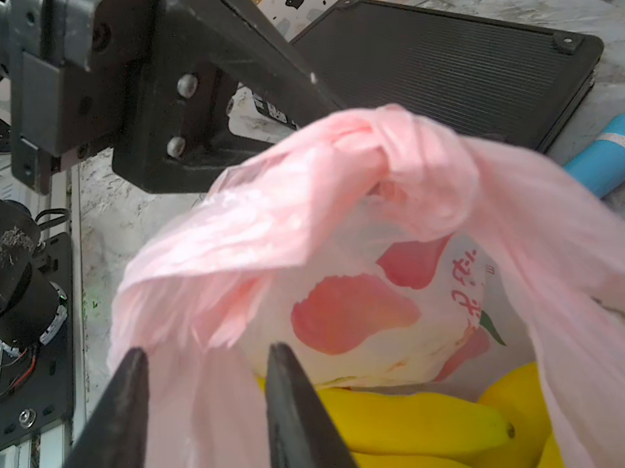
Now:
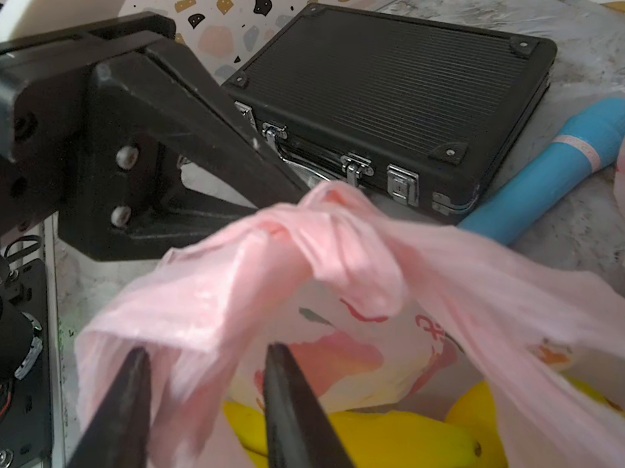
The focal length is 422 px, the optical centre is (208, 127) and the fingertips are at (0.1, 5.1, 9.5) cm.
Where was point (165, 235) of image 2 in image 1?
[218, 167]
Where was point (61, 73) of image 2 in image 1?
out of view
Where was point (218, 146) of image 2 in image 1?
[278, 75]
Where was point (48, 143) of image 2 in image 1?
[117, 60]
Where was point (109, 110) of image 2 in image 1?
[174, 36]
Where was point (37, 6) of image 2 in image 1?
out of view
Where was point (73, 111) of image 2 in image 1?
[141, 35]
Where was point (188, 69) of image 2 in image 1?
[246, 8]
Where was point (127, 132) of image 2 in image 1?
[189, 59]
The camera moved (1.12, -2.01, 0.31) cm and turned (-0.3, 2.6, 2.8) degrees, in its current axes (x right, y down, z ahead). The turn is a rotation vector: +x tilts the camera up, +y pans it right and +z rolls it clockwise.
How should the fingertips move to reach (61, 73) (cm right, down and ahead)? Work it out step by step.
In image 1: out of view, so can't triangulate
Estimated depth ≈ 11.0 cm
Right of the camera = (x - centre x) * depth / focal length = (61 - 208) * 11.0 / 422 = -3.8 cm
Down from the camera = (y - centre y) * depth / focal length = (73 - 127) * 11.0 / 422 = -1.4 cm
From the fingertips = (right, down, depth) - fingertips = (-3.8, -1.4, 11.0) - (0.1, 5.1, 9.5) = (-3.9, -6.5, 1.5) cm
Between the fingers? no
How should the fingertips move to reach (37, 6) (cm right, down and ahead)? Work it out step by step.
In image 1: out of view, so can't triangulate
Estimated depth ≈ 12.0 cm
Right of the camera ≈ -4.9 cm
Down from the camera ≈ -3.2 cm
From the fingertips = (right, down, depth) - fingertips = (-4.9, -3.2, 12.0) - (0.1, 5.1, 9.5) = (-5.0, -8.3, 2.5) cm
Between the fingers? no
